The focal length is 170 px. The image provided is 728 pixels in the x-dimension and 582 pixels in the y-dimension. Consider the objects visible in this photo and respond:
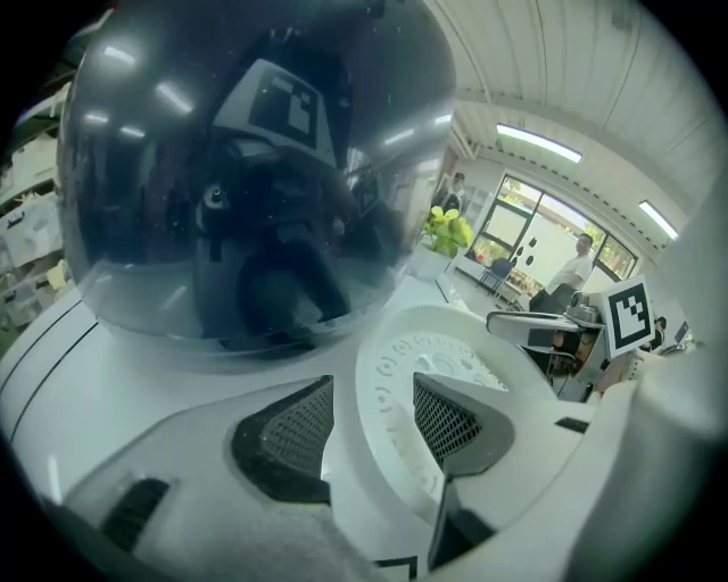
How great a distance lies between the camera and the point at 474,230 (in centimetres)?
338.0

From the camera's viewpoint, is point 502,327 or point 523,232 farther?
point 523,232

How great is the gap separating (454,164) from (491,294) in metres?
3.14

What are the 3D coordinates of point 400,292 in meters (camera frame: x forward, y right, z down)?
(0.305, 0.056, 0.003)

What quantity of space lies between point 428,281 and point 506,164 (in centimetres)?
444.2

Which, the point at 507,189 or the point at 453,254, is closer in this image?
the point at 453,254

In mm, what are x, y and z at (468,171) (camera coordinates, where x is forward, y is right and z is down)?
(3186, 2265, -2781)

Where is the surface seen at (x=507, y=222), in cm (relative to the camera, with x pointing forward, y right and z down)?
(313.3, 312.1, -156.3)

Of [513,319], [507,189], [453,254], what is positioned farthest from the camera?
[507,189]

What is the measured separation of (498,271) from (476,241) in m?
0.98

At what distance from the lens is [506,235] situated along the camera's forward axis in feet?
10.57

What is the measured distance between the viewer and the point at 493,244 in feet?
11.32

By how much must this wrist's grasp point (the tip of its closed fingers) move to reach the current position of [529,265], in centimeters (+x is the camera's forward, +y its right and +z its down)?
(284.6, 348.8, -61.7)

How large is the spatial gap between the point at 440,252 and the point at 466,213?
3968mm

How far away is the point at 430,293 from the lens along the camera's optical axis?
345mm

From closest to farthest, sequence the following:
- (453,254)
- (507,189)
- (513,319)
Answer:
1. (513,319)
2. (453,254)
3. (507,189)

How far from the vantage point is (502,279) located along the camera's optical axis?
3.02 m

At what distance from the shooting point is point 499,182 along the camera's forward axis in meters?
2.84

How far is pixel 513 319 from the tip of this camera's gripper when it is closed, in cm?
16.1

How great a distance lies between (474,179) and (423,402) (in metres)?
4.66

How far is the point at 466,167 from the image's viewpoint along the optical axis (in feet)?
10.43

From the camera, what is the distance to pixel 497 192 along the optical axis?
3054mm

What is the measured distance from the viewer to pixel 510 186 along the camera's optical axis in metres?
2.85

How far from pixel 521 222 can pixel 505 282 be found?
1440 mm
